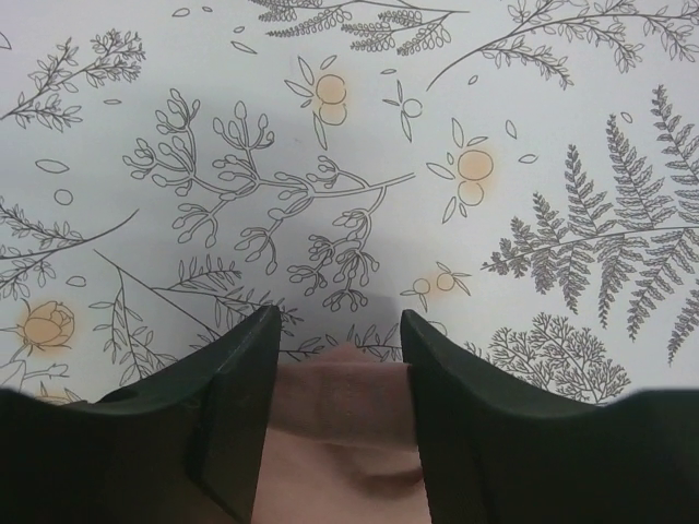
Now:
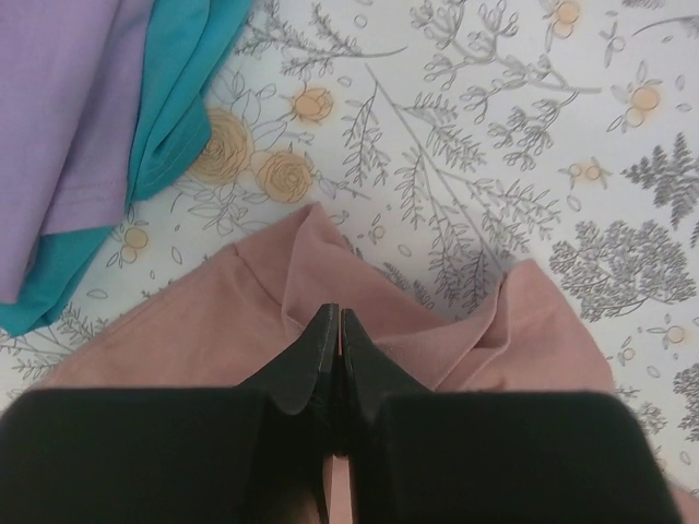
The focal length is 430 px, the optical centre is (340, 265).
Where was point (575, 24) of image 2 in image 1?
[346, 102]
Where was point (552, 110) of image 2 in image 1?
[361, 222]
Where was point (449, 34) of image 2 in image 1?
[187, 172]
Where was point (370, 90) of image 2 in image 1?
[114, 280]
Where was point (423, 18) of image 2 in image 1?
[144, 163]
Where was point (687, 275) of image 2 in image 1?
[611, 362]
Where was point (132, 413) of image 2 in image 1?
on the gripper
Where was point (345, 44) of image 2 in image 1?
[56, 233]
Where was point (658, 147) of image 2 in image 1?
[515, 220]
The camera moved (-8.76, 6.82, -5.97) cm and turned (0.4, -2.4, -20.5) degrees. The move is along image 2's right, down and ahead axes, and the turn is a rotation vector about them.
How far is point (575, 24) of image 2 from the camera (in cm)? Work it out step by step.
Match in image 1: (346, 102)
Lens distortion: small
With the camera's turn undone = (346, 102) rotated by (-0.4, 2.4, 20.5) degrees = (420, 120)
Parallax in x = 420 − 575 = -155 px
Pixels from centre = 420 − 340 = 80 px
Depth = (focal length × move right − pixels from centre × move ahead) ÷ parallax = (430 × (-8.76) − 80 × (-5.97)) ÷ (-155) = (-3766.8 − (-477.6)) ÷ (-155) = -3289.2 ÷ (-155) = 21.2 cm
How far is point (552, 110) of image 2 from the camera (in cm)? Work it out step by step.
Match in image 1: (361, 222)
Lens distortion: small
With the camera's turn undone = (361, 222) rotated by (-0.4, 2.4, 20.5) degrees = (392, 238)
Parallax in x = 392 − 552 = -160 px
Pixels from centre = 392 − 340 = 52 px
Depth = (focal length × move right − pixels from centre × move ahead) ÷ parallax = (430 × (-8.76) − 52 × (-5.97)) ÷ (-160) = (-3766.8 − (-310.44)) ÷ (-160) = -3456.36 ÷ (-160) = 21.6 cm
